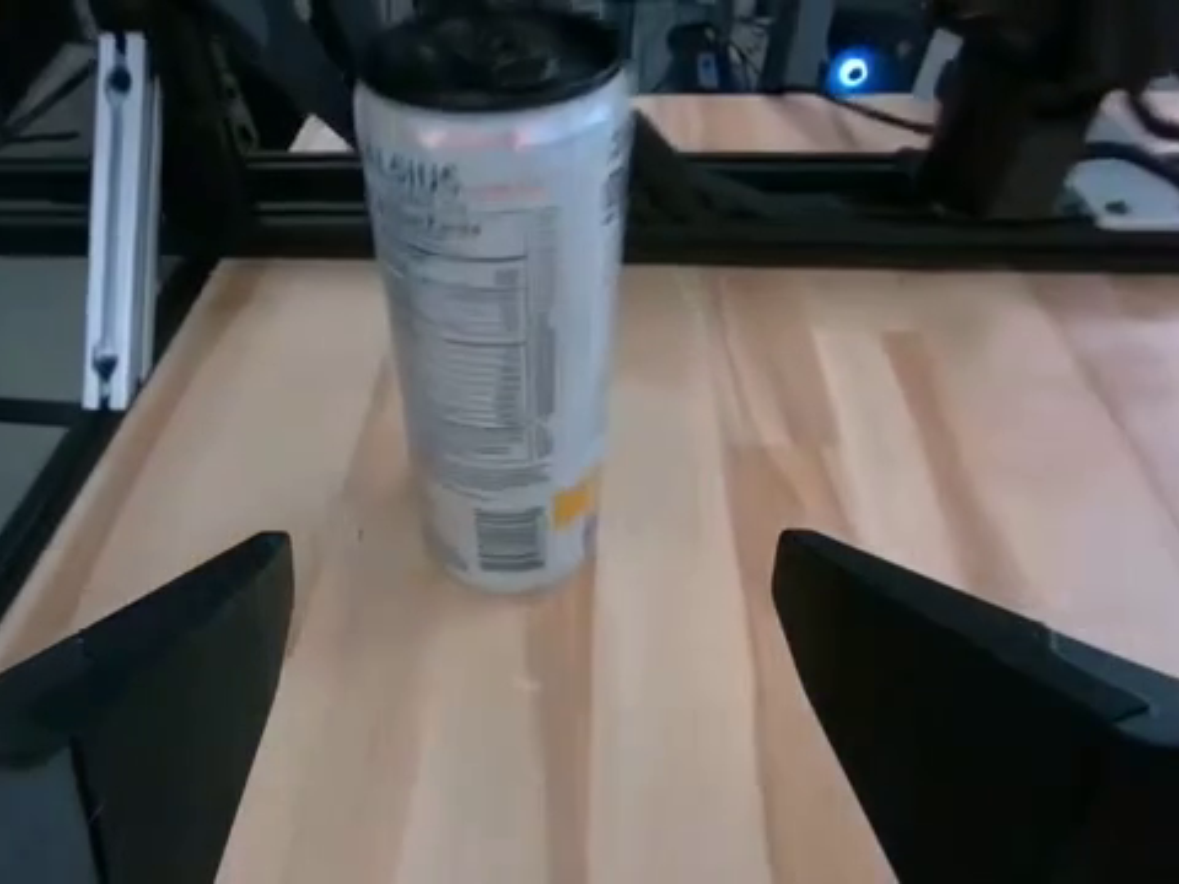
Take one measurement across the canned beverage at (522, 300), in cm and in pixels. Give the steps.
Actual size: about 5.3 cm
Edges: (389, 300), (615, 300)
Size in pixels = 615 - 389 = 226 px
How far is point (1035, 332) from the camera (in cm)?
32.6
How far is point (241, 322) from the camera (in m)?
0.365
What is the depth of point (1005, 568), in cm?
24.8
